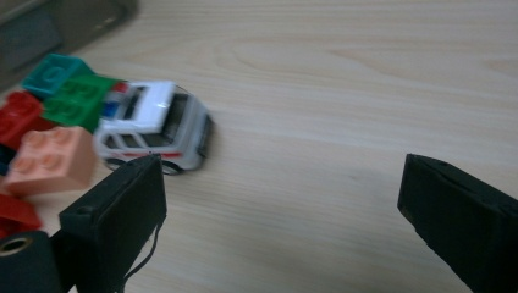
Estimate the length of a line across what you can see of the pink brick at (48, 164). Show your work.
Actual size ≈ 3.5 cm
Opposite edges: (45, 131), (52, 190)
Size in pixels = √((52 − 45)² + (190 − 131)²) = 59 px
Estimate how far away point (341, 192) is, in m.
0.128
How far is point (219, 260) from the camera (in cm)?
12.1
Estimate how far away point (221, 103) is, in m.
0.168
